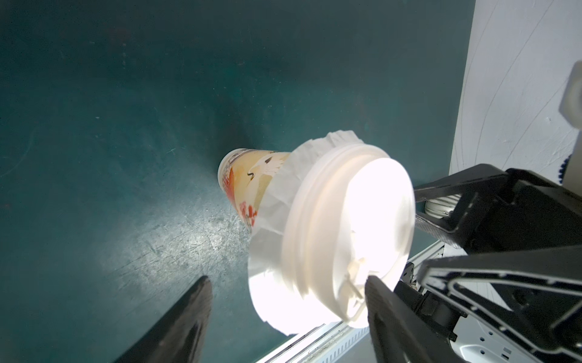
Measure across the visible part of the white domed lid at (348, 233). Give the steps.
Physical size: about 7.4 cm
Opposite edges: (315, 299), (388, 157)
Apparent size = sqrt((388 - 315)^2 + (299 - 157)^2) = 160 px
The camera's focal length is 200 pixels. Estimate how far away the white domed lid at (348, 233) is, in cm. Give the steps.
Distance = focal length * physical size / apparent size = 200 * 7.4 / 160 = 9.2 cm
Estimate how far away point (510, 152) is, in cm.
48.5
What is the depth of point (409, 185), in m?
0.12
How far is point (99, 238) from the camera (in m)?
0.19
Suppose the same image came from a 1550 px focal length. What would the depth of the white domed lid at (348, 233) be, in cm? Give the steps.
Distance = focal length * physical size / apparent size = 1550 * 7.4 / 160 = 71.7 cm
